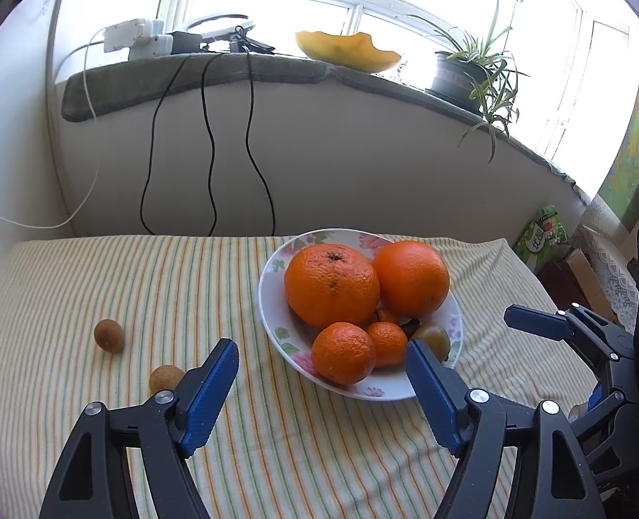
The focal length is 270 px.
the floral plate located at (271,304) depth (from camera) ... 19.6 cm
the yellow bowl located at (349,52)-the striped cloth located at (108,277) closer to camera ... the striped cloth
the green packet located at (544,238) depth ... 60.4 cm
sensor-to-point (218,62) distance ... 27.2 cm
point (204,216) rearward offset from point (497,377) ... 20.8 cm
